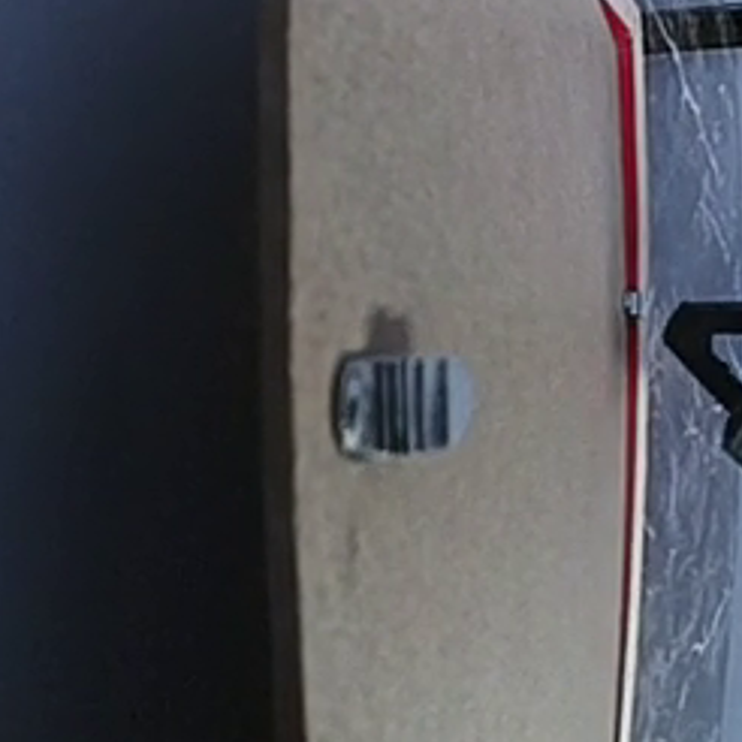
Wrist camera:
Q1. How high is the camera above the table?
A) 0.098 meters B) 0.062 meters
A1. A

